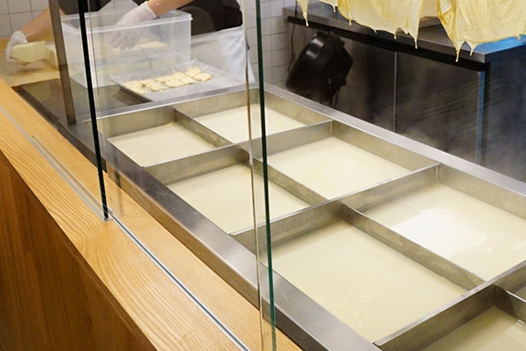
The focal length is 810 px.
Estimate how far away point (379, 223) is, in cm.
201.6
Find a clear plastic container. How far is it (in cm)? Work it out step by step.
Pixel: (125, 45)
Edge pixels: (66, 50), (190, 37)
Apparent size = √((190 - 66)² + (50 - 37)²) = 125 px
True size ≈ 48.0 cm
Distance = focal length · true size / apparent size = 810 · 48.0 / 125 = 311.0 cm
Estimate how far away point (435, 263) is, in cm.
191.6
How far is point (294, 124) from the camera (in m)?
1.983
